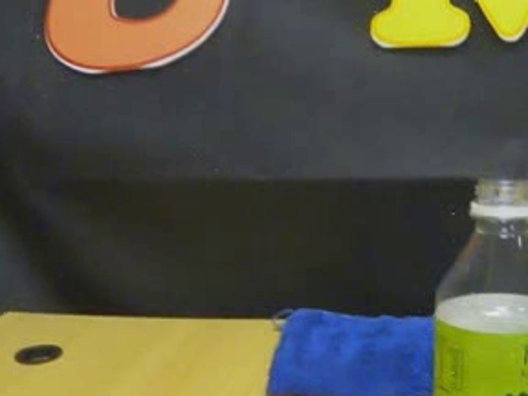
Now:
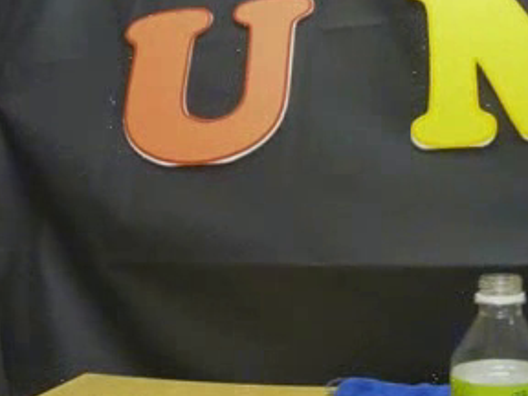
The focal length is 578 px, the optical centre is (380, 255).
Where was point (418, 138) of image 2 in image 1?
[379, 35]
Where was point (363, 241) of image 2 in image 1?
[314, 152]
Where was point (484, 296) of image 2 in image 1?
[483, 206]
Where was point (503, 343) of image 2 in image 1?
[505, 273]
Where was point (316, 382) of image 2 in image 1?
[260, 314]
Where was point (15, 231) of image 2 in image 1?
out of view
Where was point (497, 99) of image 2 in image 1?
out of view
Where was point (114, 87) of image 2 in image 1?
out of view
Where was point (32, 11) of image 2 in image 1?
out of view
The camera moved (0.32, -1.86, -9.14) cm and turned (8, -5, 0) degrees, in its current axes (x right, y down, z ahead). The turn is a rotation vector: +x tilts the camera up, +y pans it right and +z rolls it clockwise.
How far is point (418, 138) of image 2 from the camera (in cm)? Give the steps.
Same point in image 1: (379, 35)
Lens distortion: too large to triangulate
Estimated depth ≈ 71.4 cm
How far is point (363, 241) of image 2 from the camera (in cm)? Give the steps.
Same point in image 1: (314, 152)
Lens distortion: too large to triangulate
Estimated depth ≈ 71.3 cm
